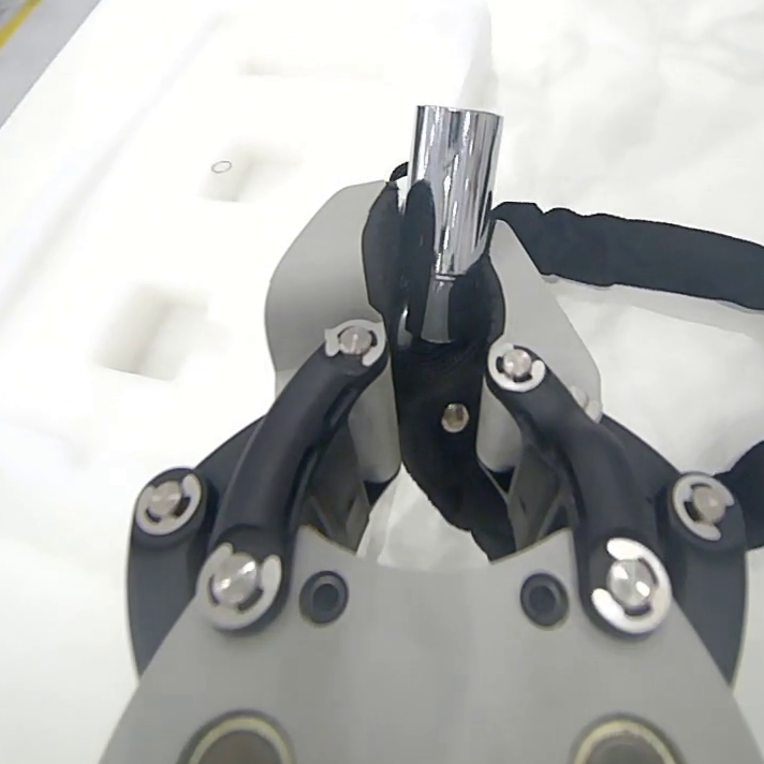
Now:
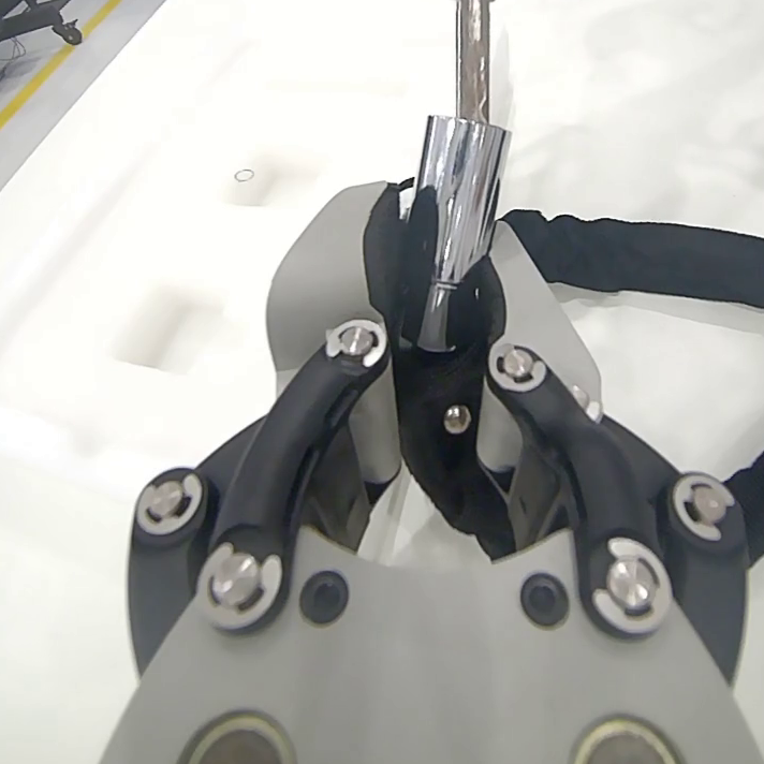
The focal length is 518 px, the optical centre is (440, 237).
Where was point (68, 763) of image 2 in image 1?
[63, 747]
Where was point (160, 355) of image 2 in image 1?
[143, 359]
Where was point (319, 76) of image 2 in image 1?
[293, 55]
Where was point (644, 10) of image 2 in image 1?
out of view
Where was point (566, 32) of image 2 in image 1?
[548, 8]
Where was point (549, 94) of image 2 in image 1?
[530, 76]
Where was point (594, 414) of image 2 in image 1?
on the gripper
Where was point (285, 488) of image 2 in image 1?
on the gripper
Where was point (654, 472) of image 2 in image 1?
on the gripper
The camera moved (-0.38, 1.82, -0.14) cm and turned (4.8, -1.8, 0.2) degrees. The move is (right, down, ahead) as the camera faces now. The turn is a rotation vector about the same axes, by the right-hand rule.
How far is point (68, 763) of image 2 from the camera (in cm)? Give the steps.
Same point in image 1: (63, 747)
Lens distortion: too large to triangulate
Depth ≈ 15.0 cm
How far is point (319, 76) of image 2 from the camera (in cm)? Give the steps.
Same point in image 1: (293, 55)
Lens distortion: small
Corrected for the turn = (293, 55) rotated by (-4.8, 1.8, -0.2) degrees = (313, 104)
Shift in y = 104 - 76 = 28 px
Pixels from centre = 104 - 237 = -133 px
Depth = (focal length · move down - pixels from centre · move ahead) / shift = (518 · 1.82 - (-133) · (-0.14)) / 28 = (942.76 - 18.62) / 28 = 924.14 / 28 = 33.0 cm
